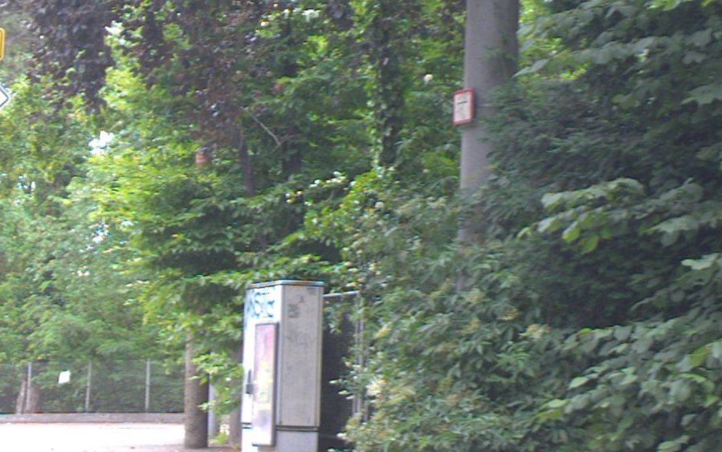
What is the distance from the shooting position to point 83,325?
5451 cm

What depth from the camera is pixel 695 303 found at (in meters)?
14.3

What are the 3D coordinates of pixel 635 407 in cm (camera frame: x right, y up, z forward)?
(142, -93, 1432)

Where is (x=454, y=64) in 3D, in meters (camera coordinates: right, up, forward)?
(0.74, 1.28, 22.10)

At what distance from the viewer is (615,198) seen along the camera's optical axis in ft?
46.9

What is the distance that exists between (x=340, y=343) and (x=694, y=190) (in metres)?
5.81

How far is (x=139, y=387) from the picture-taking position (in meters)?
56.6

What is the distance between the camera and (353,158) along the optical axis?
21990 millimetres

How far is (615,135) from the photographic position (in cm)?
1502

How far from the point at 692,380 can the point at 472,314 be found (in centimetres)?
275

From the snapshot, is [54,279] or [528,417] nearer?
[528,417]

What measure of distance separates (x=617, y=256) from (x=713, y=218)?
1.69ft

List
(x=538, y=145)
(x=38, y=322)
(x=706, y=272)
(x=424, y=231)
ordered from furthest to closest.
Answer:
(x=38, y=322)
(x=424, y=231)
(x=538, y=145)
(x=706, y=272)

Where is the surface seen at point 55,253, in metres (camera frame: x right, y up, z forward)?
(-6.55, -0.58, 58.70)

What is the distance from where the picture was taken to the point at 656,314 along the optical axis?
15.7 meters

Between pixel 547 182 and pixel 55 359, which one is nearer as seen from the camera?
pixel 547 182

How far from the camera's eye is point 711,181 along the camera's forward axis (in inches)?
563

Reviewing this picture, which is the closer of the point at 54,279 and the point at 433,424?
the point at 433,424

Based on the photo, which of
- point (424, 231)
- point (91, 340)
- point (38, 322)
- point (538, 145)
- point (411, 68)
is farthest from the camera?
point (38, 322)

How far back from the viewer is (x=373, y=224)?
18.7 meters

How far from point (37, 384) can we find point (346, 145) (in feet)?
132

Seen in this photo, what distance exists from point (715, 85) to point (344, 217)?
24.6ft

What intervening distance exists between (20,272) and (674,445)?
51.4m
